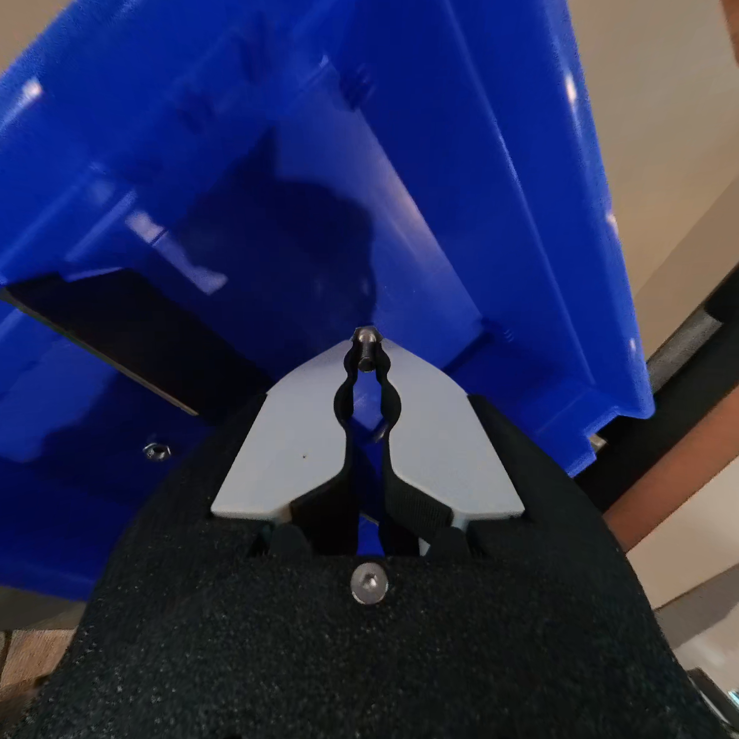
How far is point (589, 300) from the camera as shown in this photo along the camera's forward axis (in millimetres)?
125

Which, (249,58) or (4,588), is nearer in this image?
(249,58)

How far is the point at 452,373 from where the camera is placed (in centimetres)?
23.1

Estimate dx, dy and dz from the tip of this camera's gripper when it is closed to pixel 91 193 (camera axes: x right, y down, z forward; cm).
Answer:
(-7.5, -3.7, -5.9)

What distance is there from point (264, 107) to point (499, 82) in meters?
0.088

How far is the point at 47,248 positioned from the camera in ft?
0.284

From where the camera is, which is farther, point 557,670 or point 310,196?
point 310,196

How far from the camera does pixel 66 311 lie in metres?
0.091

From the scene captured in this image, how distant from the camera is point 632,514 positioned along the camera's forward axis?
0.268 m

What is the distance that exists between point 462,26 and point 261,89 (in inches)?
2.71

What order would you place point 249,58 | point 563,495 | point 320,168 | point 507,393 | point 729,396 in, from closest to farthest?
point 563,495 < point 249,58 < point 320,168 < point 507,393 < point 729,396

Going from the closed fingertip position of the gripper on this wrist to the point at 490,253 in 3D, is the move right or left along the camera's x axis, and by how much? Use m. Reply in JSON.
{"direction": "right", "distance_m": 0.060}

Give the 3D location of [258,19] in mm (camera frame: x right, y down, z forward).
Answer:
(-28, -89, 79)

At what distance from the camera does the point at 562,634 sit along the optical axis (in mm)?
43

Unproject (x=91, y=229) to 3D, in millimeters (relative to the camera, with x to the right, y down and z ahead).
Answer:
(-86, -43, 95)

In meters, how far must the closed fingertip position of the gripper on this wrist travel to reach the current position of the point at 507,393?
0.108

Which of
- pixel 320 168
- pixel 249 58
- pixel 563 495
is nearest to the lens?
pixel 563 495

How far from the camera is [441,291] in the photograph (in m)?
0.202

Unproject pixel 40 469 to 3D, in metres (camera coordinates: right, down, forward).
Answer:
(-0.189, 0.058, 0.179)

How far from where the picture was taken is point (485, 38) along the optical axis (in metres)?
0.081

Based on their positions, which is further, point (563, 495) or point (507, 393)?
point (507, 393)

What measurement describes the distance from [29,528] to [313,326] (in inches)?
7.12

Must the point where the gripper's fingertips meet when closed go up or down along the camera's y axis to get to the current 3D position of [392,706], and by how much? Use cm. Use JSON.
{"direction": "down", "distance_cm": 5.1}

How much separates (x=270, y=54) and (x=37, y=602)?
0.360 meters

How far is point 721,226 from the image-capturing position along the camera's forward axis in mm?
254

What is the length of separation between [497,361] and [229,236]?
18.0cm

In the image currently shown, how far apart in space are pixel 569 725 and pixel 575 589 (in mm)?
19
